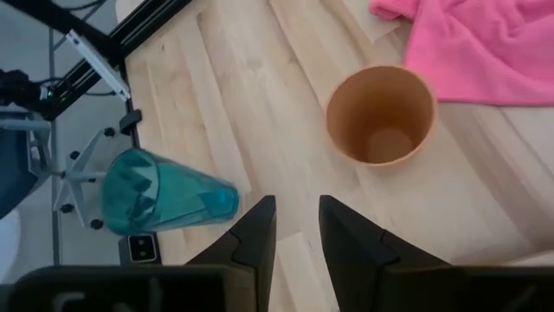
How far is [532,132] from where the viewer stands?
273 mm

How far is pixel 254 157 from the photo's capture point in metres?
0.409

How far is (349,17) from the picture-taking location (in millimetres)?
389

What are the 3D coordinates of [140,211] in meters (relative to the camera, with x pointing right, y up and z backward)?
(-0.141, -0.055, -0.293)

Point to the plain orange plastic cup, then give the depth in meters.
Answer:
(380, 114), 0.302 meters

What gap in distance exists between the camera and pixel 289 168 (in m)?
0.380

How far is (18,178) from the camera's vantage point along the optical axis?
4.977 feet

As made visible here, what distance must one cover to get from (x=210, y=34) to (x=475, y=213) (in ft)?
1.575

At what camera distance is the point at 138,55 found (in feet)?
1.946

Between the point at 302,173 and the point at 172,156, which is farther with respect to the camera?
the point at 172,156

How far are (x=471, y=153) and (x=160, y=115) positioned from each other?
48.2cm

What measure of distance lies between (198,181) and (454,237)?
0.927 feet

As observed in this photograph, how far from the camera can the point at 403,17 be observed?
13.91 inches

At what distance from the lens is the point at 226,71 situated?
0.469 m

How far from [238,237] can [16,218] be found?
10.444ft

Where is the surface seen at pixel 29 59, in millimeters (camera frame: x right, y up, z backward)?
(-2376, 969, -2696)

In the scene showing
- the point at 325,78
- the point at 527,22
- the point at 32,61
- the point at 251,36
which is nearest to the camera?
the point at 527,22
